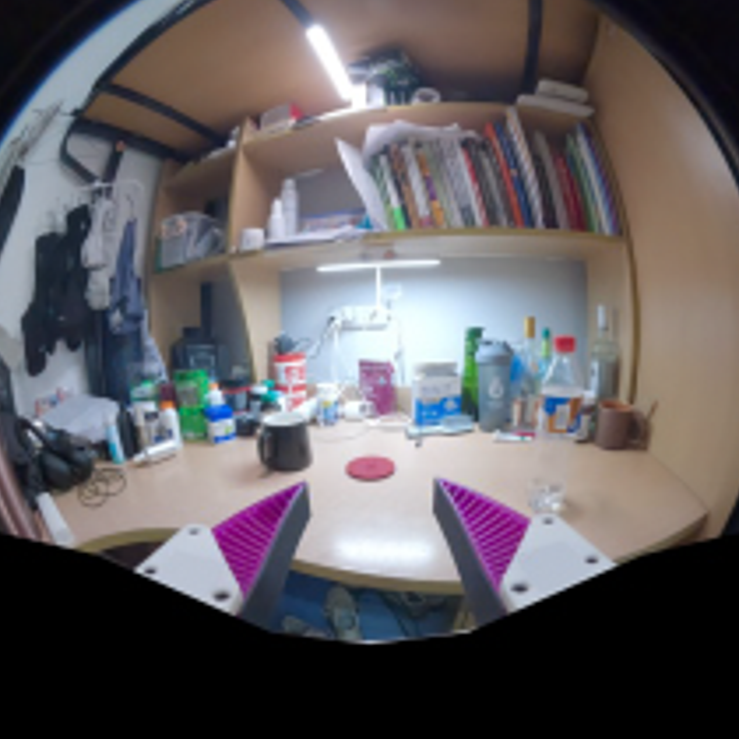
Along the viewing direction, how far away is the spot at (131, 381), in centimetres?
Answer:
69.4
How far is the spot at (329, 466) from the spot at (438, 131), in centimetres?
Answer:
79.8
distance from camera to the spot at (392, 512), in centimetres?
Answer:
42.7
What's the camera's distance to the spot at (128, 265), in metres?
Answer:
0.623
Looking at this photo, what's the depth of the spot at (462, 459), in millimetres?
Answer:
592
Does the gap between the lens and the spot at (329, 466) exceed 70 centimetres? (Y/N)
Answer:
N.
